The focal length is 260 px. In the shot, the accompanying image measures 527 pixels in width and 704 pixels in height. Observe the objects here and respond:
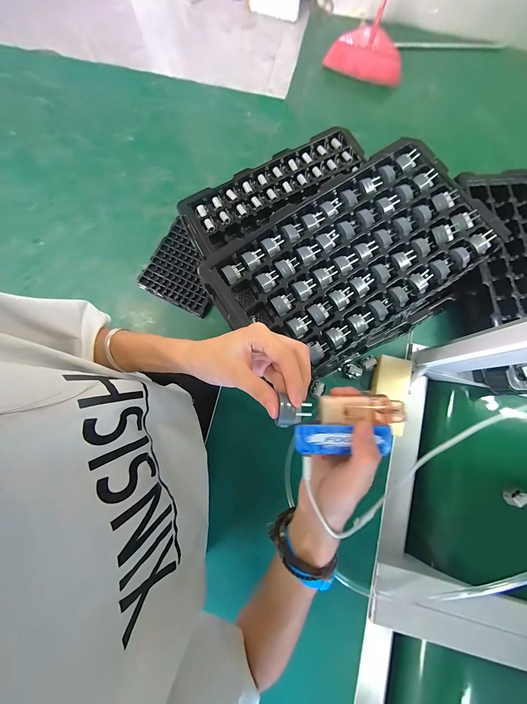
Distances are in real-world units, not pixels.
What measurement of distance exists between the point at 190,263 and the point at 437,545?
4.303 ft

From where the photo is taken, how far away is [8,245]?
139.5cm

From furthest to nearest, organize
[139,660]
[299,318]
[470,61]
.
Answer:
[470,61] > [299,318] > [139,660]

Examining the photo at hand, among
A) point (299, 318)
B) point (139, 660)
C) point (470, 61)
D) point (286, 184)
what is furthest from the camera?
point (470, 61)

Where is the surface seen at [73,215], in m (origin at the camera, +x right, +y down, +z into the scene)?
(-1.043, -0.747, 1.407)

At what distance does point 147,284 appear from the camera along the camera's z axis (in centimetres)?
124.0

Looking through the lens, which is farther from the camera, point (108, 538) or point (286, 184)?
point (286, 184)

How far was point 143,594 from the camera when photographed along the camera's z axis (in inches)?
8.80

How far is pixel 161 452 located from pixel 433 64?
2.166 metres

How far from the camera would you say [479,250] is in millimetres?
328

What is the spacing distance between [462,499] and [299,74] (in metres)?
2.047

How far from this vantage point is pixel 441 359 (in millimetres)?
372

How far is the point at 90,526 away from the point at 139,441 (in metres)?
0.086

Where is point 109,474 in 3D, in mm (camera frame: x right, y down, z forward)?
(-133, 105, 221)

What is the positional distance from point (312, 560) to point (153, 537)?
0.150m

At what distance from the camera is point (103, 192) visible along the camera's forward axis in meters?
1.478

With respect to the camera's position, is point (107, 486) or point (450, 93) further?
point (450, 93)

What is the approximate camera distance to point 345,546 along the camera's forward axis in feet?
1.305

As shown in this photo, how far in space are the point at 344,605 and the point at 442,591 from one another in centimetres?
13.6

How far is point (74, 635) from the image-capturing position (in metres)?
0.164

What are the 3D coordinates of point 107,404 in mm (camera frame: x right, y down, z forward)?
(-145, 48, 238)

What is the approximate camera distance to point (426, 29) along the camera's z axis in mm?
1495
